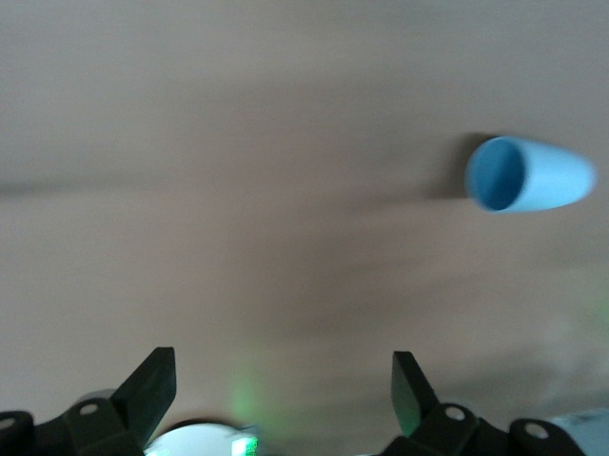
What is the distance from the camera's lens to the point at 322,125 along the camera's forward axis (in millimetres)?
358

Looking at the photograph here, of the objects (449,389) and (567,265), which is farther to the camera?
(449,389)

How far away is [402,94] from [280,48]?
4.90 inches

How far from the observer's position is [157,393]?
0.13 meters

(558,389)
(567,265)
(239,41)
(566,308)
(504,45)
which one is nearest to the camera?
(239,41)

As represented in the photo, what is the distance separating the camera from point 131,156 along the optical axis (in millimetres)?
344

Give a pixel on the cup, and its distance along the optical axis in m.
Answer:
(529, 176), 0.342 m

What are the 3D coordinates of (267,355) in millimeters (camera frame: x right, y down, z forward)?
(-58, 182, 542)

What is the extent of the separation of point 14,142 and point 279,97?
0.23 m

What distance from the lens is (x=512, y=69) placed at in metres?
0.36

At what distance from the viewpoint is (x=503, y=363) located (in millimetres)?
668

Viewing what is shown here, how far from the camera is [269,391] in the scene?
59.4cm

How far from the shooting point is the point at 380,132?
37.3cm

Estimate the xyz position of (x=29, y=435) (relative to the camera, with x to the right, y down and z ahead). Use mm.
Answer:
(-76, 56, 100)

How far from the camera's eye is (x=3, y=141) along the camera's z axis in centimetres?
31.7

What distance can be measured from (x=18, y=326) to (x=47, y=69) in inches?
12.25

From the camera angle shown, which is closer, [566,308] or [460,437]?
[460,437]

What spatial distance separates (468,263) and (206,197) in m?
0.36
